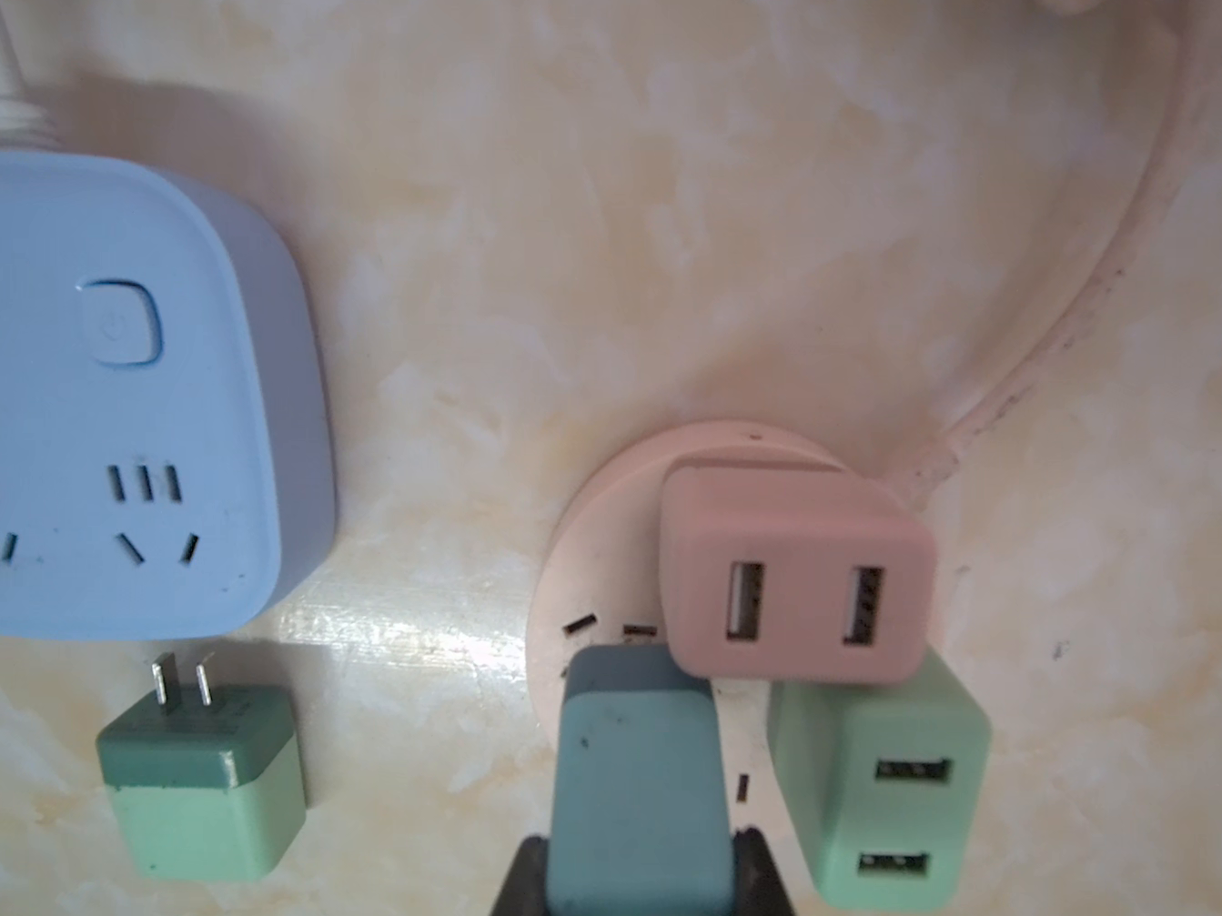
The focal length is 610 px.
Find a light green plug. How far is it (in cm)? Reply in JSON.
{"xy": [883, 788], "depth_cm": 10.2}
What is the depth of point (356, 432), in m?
0.16
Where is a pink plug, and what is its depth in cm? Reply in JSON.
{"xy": [798, 581], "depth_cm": 9.2}
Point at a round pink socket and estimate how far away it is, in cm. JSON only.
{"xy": [598, 560], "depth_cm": 14.0}
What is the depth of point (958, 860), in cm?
10.6
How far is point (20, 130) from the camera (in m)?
0.12
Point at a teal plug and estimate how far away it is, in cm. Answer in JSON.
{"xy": [637, 806], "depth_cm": 8.6}
